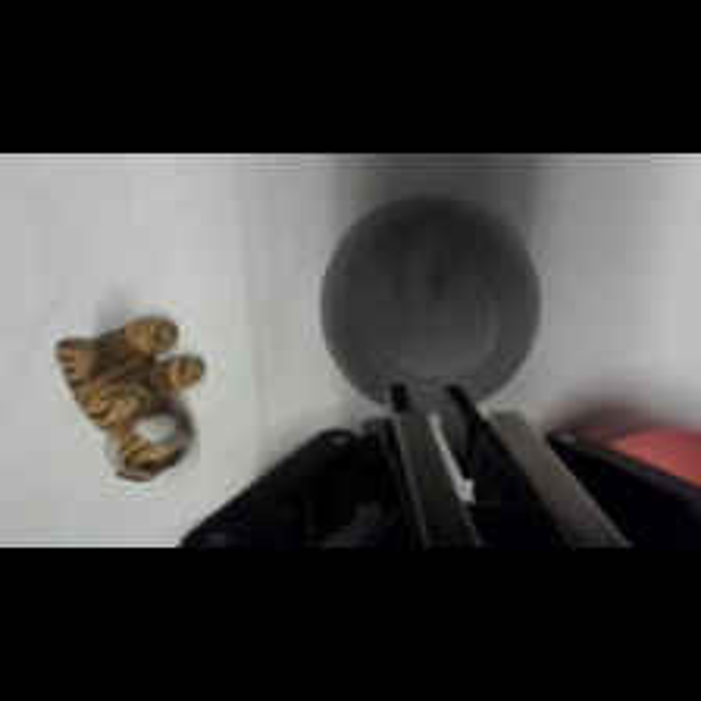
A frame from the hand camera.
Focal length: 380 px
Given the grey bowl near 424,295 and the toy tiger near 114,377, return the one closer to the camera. grey bowl
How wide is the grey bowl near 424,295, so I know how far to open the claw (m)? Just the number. 0.151
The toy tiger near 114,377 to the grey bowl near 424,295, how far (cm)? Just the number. 24.8
